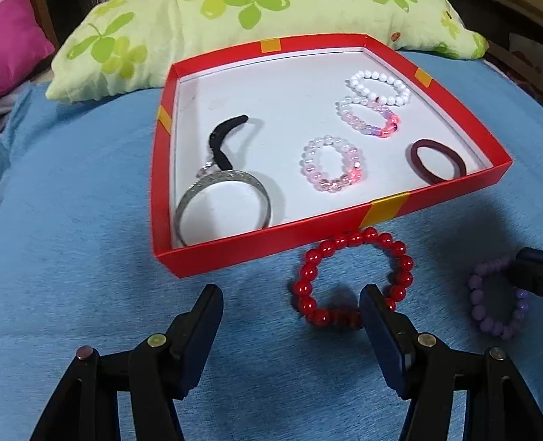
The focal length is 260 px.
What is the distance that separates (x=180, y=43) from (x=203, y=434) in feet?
1.266

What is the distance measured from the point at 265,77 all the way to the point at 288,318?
24.5cm

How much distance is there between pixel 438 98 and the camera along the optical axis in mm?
204

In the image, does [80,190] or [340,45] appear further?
[340,45]

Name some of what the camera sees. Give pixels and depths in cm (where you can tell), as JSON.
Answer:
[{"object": "maroon hair band", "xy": [436, 161]}, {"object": "red bead bracelet", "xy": [353, 274]}, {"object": "clear pink bead bracelet", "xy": [332, 164]}, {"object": "red tray", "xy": [247, 245], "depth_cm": 13.0}, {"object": "green clover-print pillow", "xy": [247, 15], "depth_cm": 26.6}, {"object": "black hair tie", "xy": [216, 142]}]

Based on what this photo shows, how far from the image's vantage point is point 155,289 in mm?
141

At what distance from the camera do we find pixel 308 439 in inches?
3.64

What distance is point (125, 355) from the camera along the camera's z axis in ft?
0.238

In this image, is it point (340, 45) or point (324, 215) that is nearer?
point (324, 215)

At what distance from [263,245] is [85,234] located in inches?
5.82

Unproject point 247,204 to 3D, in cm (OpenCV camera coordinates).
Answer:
(-1.5, -1.0, 16.5)

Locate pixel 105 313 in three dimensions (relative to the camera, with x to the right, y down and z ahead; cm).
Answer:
(-10.6, 5.8, 13.3)

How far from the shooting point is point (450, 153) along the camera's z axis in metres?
0.173

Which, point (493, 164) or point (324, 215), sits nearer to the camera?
point (324, 215)

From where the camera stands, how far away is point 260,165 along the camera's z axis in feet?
0.599

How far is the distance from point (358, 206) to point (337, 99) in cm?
14.4

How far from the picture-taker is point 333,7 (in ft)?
0.878

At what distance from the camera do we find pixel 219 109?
0.231 metres
